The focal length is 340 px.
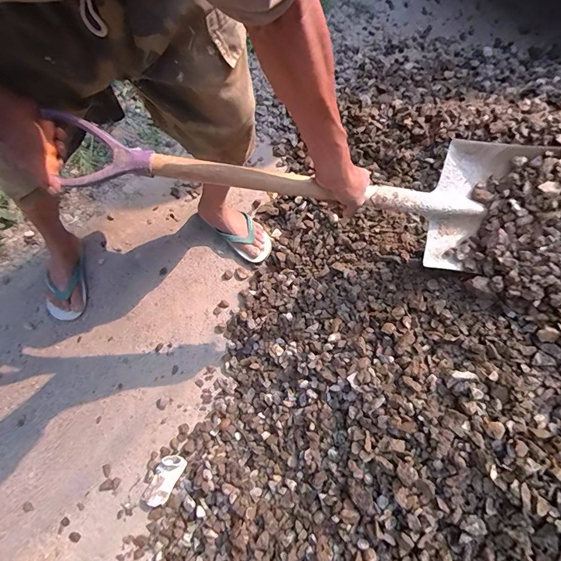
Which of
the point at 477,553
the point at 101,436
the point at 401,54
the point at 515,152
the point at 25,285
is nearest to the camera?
the point at 477,553

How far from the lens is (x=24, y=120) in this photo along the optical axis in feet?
1.612

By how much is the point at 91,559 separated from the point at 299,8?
1.131 m

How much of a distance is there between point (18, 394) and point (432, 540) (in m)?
1.014

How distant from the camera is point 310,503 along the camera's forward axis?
2.268 ft

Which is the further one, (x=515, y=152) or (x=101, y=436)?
(x=101, y=436)

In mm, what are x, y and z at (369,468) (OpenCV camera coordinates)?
(168, 356, 646)

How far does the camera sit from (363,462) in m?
0.653

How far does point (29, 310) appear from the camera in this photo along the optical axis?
0.987 meters

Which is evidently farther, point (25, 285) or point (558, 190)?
point (25, 285)

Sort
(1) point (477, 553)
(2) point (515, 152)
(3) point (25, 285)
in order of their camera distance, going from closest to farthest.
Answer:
(1) point (477, 553) < (2) point (515, 152) < (3) point (25, 285)

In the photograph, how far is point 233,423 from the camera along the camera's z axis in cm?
86.6

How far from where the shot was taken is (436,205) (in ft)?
2.029

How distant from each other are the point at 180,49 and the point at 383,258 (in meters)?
0.568

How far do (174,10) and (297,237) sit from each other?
605 mm

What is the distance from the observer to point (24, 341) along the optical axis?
94.7cm

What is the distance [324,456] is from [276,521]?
0.571 feet

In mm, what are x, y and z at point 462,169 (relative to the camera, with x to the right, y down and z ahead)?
(333, -204, 625)

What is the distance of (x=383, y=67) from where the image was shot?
1.243 m

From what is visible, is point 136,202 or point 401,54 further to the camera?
point 401,54

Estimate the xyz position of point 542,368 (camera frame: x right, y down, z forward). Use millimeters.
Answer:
(435, 146, 567)

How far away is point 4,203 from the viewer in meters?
1.063

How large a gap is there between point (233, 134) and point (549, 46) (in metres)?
1.397
